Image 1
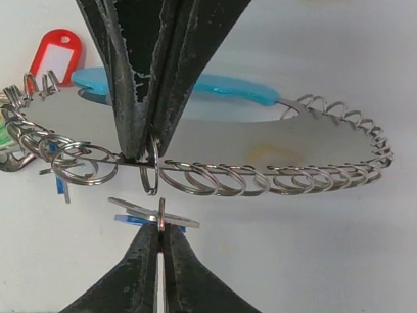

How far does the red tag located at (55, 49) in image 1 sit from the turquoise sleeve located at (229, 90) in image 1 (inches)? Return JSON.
{"estimate_in": 4.1}
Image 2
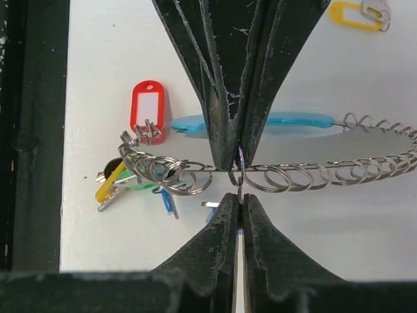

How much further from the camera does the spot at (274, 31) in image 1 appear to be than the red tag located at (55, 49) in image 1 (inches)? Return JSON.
{"estimate_in": 1.8}
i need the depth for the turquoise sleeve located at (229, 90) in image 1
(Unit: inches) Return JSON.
{"estimate_in": 10.6}
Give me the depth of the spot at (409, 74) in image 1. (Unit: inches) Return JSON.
{"estimate_in": 12.4}
